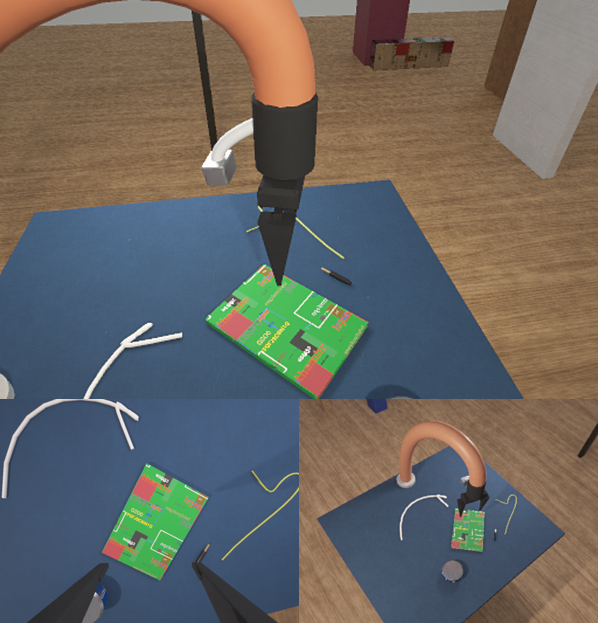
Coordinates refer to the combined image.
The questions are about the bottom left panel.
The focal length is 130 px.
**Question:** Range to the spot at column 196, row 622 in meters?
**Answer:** 0.303

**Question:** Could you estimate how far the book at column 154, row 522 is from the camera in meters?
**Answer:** 0.258

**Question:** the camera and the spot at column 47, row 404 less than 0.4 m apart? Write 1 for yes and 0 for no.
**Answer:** 1

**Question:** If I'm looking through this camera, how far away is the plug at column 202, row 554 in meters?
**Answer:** 0.270

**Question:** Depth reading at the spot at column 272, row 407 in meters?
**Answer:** 0.240

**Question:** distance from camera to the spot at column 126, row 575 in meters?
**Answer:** 0.285

